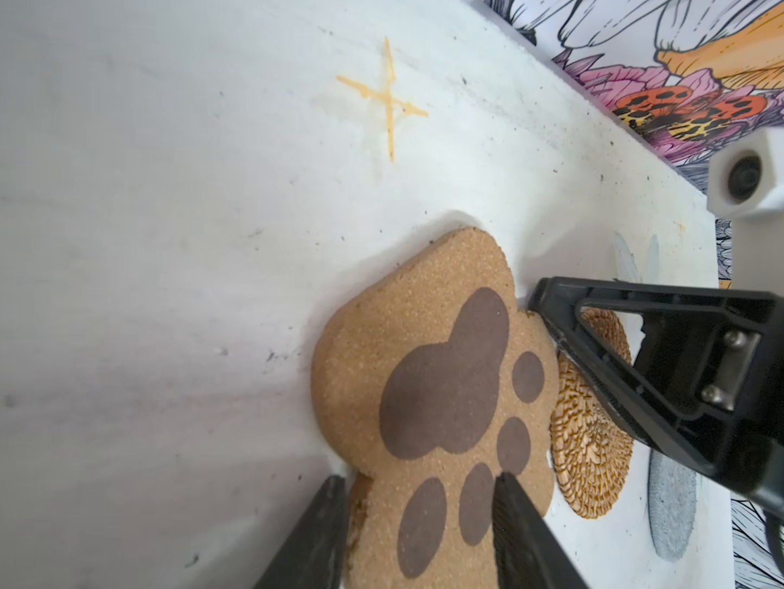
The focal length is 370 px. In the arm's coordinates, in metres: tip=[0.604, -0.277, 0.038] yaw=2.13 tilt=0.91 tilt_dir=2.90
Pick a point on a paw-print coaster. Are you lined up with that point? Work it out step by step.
Paw-print coaster: pixel (438, 398)
Spot straight below the gripper: (389, 487)
Error right in the picture ≈ 0.019 m
Error up in the picture ≈ 0.021 m
Picture right, in the arm's axes = (cos(yaw), sin(yaw)) = (cos(2.13), sin(2.13)) = (-0.531, 0.848)
Picture up, in the arm's axes = (-sin(yaw), cos(yaw)) = (-0.848, -0.531)
Move = error right × picture right + error up × picture up = 0.019 × (-0.531, 0.848) + 0.021 × (-0.848, -0.531) = (-0.028, 0.005) m
Target = tip + move = (0.604, -0.277) + (-0.028, 0.005) = (0.576, -0.272) m
Length of the move = √((-0.028)² + 0.005²) = 0.028 m
Lined up (within 0.02 m)? 0.028 ≥ 0.02, so no
